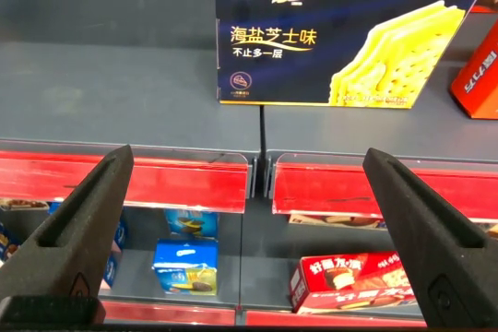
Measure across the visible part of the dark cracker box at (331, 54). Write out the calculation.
True size ~ 16.0 cm
Edges: (217, 54), (443, 54)
Size in the image = 443 - 217 = 226 px
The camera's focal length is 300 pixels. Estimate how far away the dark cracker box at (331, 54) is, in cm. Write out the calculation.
Distance = focal length * true size / size in the image = 300 * 16.0 / 226 = 21.2 cm
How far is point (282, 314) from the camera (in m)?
0.526
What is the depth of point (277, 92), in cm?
24.2
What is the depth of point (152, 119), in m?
0.240
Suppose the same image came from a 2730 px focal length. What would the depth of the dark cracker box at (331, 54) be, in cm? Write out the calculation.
Distance = focal length * true size / size in the image = 2730 * 16.0 / 226 = 193.3 cm
